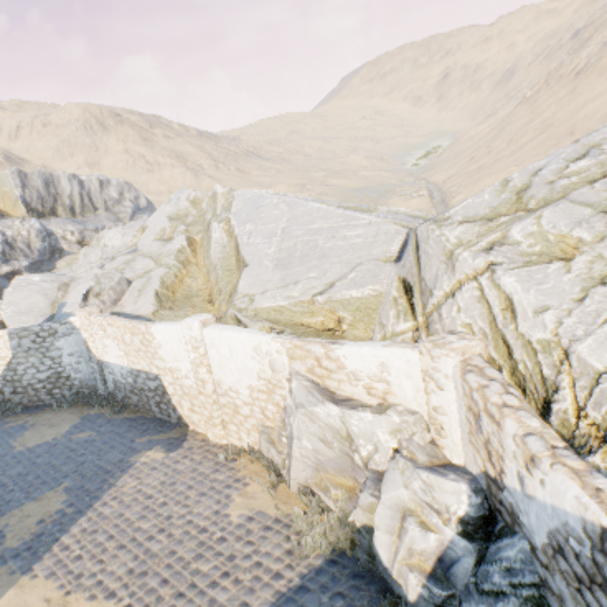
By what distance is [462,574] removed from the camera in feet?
22.8

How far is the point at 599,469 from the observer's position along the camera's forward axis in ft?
20.6

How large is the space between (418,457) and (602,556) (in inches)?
147

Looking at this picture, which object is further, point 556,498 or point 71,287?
point 71,287

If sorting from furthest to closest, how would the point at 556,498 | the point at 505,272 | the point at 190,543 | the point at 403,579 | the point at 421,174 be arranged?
the point at 421,174 → the point at 190,543 → the point at 505,272 → the point at 403,579 → the point at 556,498

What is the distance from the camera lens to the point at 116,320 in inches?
609

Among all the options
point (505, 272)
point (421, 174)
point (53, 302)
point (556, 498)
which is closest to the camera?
point (556, 498)

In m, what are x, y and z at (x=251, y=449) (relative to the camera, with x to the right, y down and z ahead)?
(-1.28, 3.42, 12.23)

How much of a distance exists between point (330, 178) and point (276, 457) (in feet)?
231

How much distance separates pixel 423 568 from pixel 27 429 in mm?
13666

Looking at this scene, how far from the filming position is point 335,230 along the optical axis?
638 inches

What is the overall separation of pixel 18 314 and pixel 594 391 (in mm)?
19731

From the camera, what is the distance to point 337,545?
8.89 meters

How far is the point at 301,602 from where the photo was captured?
786 cm

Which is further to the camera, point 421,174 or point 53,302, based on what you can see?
point 421,174

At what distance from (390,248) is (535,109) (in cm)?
6856

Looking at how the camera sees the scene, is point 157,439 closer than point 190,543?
No

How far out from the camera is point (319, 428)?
979 centimetres

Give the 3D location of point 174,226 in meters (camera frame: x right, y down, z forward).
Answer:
(-6.34, -3.67, 24.75)

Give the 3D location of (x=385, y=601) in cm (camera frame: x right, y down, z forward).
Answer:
(105, 405, 739)

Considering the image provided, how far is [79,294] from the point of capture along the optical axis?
1869cm

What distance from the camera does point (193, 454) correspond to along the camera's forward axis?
41.8ft

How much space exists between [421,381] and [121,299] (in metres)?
14.4
